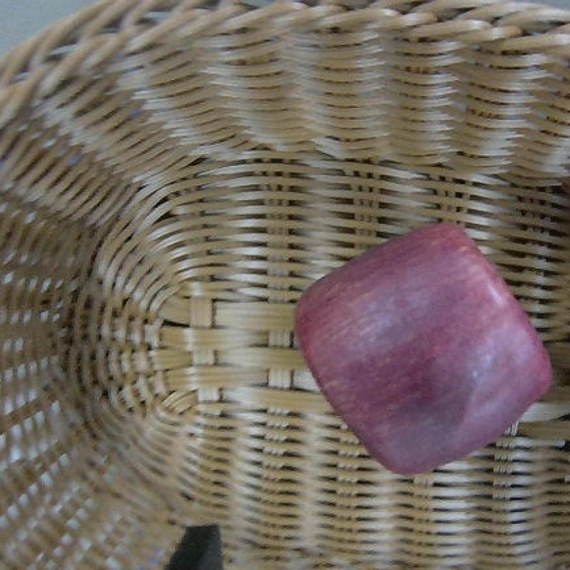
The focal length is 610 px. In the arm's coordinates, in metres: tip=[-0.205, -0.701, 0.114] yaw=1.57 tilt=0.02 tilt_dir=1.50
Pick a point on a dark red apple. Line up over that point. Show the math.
Dark red apple: pixel (424, 352)
Where the gripper would land: (384, 440)
Error right in the image: about 0.008 m
Error up in the image: about 0.047 m
Image right, in the arm's axes = (cos(yaw), sin(yaw)) = (cos(1.57), sin(1.57)) = (0.001, 1.000)
Image up, in the arm's axes = (-sin(yaw), cos(yaw)) = (-1.000, 0.001)
Move = error right * image right + error up * image up = 0.008 * (0.001, 1.000) + 0.047 * (-1.000, 0.001) = (-0.047, 0.008) m
Target = tip + move = (-0.205, -0.701) + (-0.047, 0.008) = (-0.252, -0.693) m
Length of the move = sqrt((-0.047)^2 + 0.008^2) = 0.048 m
Lined up already (within 0.02 m)? 0.048 >= 0.02, so no
